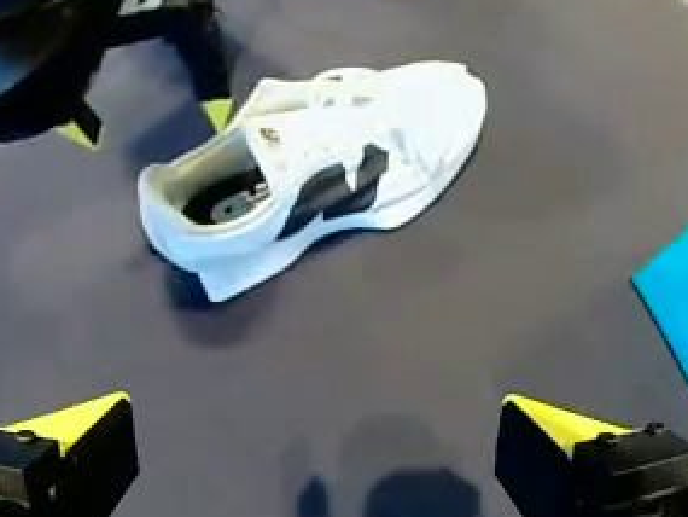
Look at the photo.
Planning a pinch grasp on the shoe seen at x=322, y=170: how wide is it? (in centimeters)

12.8 cm.

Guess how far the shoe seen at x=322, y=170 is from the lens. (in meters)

0.338 m.

